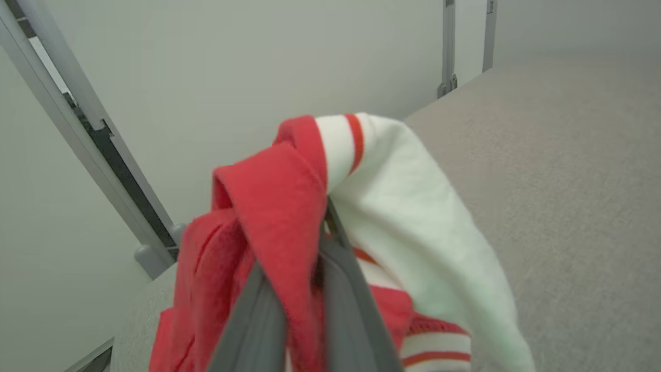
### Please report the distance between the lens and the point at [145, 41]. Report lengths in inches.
19.0

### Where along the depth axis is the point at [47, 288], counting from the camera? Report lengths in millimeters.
494

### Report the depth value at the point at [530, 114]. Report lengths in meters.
0.472

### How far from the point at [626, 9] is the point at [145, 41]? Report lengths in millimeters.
1013

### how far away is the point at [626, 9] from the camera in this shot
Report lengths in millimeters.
658

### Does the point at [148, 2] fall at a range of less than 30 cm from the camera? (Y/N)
N

